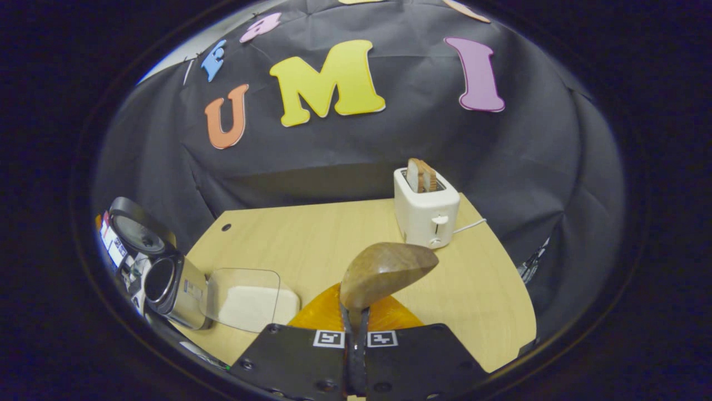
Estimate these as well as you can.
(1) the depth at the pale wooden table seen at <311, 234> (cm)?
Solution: Its depth is about 54.6 centimetres.
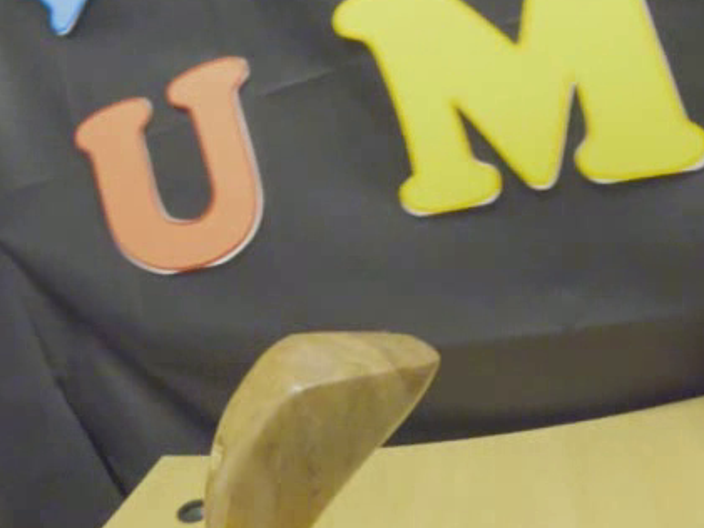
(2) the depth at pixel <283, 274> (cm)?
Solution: Its depth is about 73.5 centimetres.
